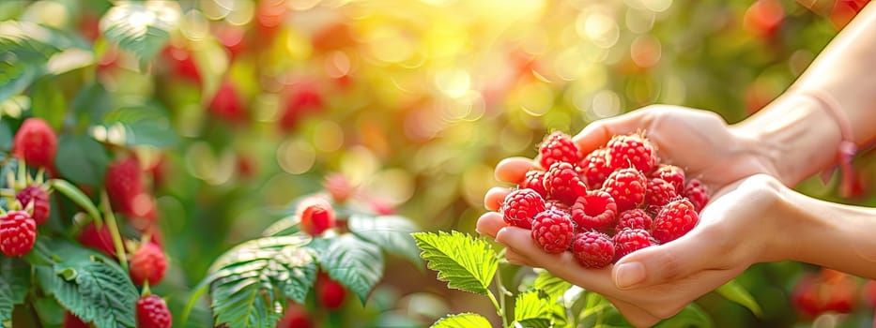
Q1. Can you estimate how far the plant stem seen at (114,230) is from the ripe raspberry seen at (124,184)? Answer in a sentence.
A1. They're about 36 mm apart.

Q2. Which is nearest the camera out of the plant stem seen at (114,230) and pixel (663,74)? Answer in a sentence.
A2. The plant stem seen at (114,230) is nearer the lens.

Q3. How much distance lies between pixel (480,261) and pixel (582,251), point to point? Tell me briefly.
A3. Around 44 mm, point to point.

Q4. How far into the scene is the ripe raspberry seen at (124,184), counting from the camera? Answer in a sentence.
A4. Its depth is about 712 mm.

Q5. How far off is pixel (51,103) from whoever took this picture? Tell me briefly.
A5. Estimated at 709 mm.

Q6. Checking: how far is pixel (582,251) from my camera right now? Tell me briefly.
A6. Around 604 mm.

